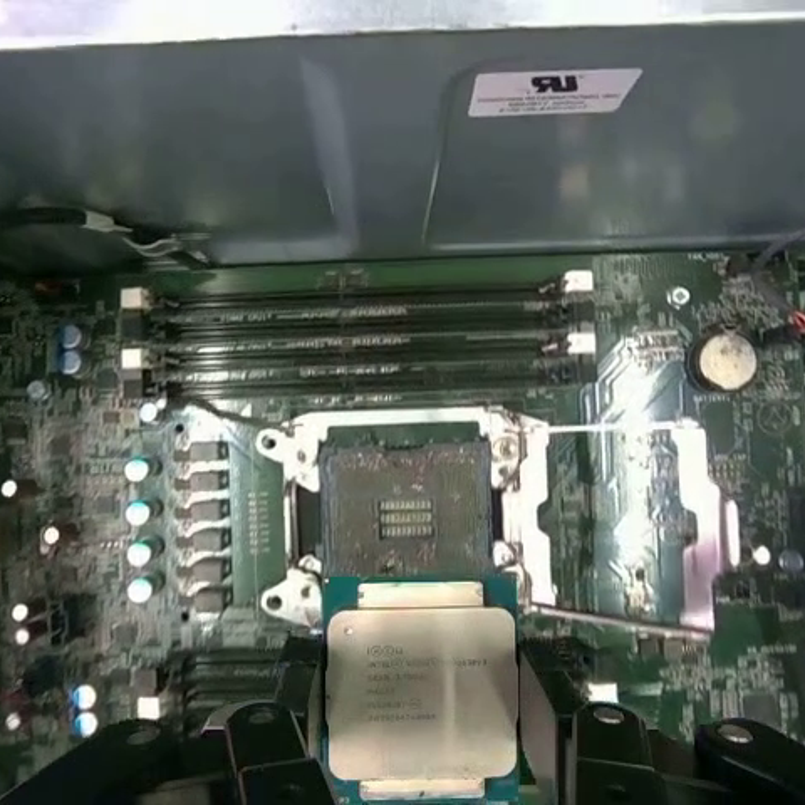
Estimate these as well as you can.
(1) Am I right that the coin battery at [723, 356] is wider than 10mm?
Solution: Yes
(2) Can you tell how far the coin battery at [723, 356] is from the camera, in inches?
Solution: Around 9.0in.
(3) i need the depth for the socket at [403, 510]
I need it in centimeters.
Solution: 23.2cm from the camera.
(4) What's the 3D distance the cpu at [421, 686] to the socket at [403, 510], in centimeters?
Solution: Just about 8.6cm.
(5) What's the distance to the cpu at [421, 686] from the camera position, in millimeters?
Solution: 151mm or so.
